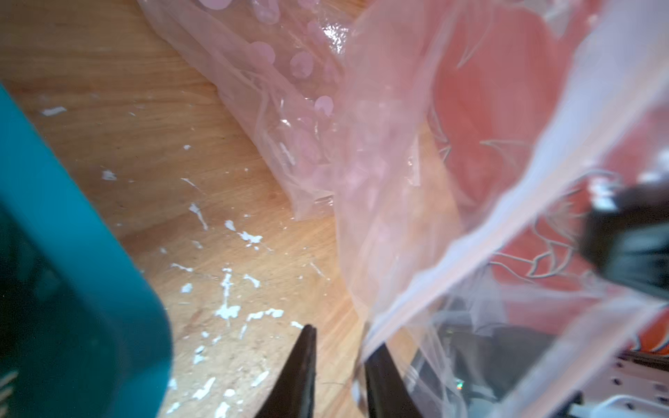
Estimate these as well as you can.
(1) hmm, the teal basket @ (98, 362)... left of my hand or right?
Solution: Left.
